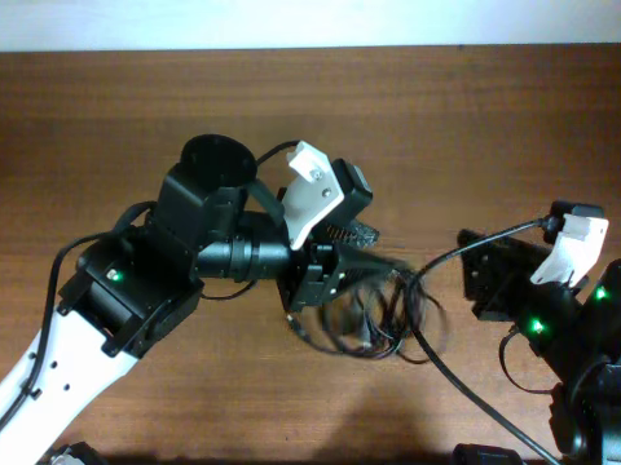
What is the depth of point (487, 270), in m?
0.570
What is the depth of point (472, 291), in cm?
58.5
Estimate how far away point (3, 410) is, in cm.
40.3
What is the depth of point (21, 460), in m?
0.405
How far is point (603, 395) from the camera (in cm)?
47.1
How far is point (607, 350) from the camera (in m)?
0.458
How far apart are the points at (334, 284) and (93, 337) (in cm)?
22.1
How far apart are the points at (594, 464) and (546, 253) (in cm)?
22.4
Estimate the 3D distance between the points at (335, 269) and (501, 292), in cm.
17.9
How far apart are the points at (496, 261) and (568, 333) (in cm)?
8.9
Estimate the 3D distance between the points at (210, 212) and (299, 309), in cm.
13.3
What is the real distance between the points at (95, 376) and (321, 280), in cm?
19.8
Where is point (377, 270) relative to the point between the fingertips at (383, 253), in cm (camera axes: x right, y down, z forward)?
-1.0, 1.4, -1.8
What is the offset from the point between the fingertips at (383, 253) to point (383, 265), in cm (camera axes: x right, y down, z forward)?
-0.6, 0.9, -2.5
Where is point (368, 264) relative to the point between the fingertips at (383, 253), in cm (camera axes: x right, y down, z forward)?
-2.2, 0.8, -3.6
